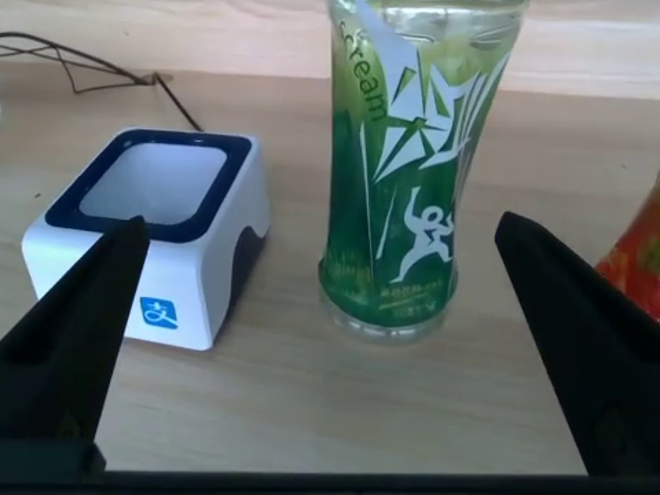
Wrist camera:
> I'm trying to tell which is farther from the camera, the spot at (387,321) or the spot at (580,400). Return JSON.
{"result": "spot at (387,321)"}
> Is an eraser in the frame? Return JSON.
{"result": false}
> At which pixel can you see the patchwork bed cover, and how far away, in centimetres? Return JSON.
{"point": null, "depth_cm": null}
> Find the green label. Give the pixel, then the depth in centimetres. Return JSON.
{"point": [415, 165], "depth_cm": 16.7}
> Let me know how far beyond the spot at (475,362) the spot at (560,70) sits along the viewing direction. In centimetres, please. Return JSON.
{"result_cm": 25.8}
